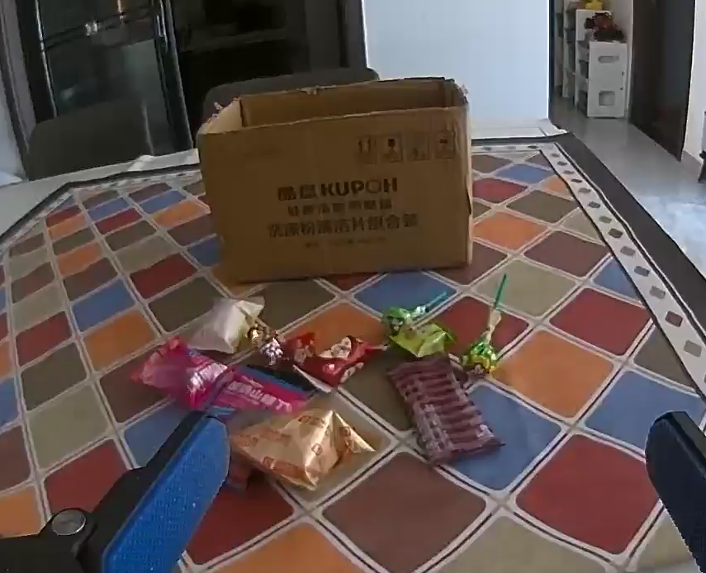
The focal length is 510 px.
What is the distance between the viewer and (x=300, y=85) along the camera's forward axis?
926 millimetres

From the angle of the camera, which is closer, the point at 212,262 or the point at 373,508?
the point at 373,508

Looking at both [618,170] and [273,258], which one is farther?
[618,170]

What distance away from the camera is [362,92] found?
1.672ft

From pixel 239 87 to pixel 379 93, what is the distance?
1.772 feet

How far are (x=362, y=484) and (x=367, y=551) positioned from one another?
48 millimetres

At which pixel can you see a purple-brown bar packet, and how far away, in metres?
[443,409], 0.309 metres

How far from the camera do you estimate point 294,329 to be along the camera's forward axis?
0.417 meters

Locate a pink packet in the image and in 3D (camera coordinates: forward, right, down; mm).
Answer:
(183, 371), at (342, -120, 60)

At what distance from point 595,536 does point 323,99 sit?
47.0 cm

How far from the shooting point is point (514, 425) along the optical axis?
0.297m

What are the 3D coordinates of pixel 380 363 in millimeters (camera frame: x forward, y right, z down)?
(367, 19, 56)

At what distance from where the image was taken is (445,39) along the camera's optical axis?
145.7cm

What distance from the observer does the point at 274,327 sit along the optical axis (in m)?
0.421

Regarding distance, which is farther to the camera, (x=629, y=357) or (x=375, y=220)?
(x=375, y=220)

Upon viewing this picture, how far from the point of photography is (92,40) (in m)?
1.678

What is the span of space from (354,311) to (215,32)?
2560 millimetres

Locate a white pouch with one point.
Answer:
[229, 322]

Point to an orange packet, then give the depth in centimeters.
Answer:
(307,446), 25.7 centimeters

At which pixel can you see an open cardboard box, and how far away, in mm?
(340,190), 421 mm

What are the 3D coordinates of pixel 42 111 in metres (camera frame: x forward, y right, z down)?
(1.825, -1.384, -0.721)

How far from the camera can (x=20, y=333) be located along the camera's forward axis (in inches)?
18.40
